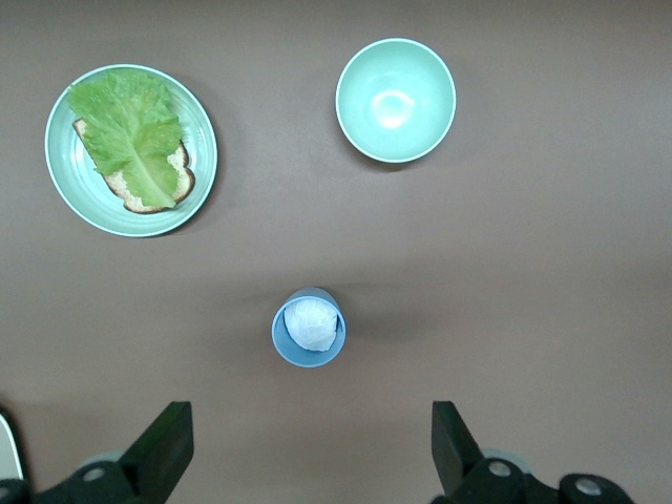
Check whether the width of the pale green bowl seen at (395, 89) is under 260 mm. Yes.
